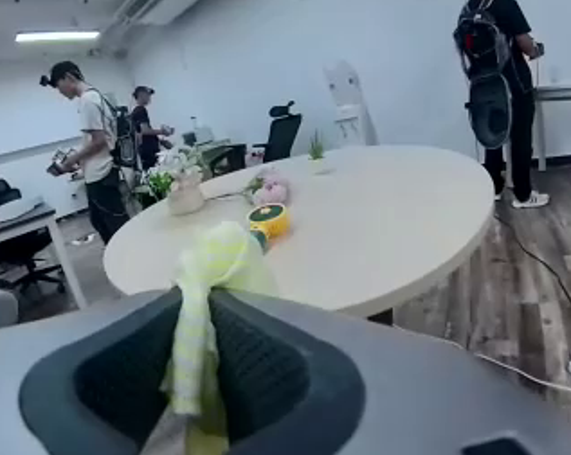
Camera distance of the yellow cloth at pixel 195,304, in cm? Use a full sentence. The yellow cloth at pixel 195,304 appears at a camera distance of 10.1 cm.
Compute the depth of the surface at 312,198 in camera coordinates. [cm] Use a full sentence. The surface at 312,198 sits 67.9 cm from the camera.
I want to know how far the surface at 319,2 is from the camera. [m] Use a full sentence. Seen from the camera, the surface at 319,2 lies at a depth of 2.546 m.
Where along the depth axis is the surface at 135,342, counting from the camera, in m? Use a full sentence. The surface at 135,342 sits 0.074 m from the camera.
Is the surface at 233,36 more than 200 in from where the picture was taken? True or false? false
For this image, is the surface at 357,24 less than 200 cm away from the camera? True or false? false
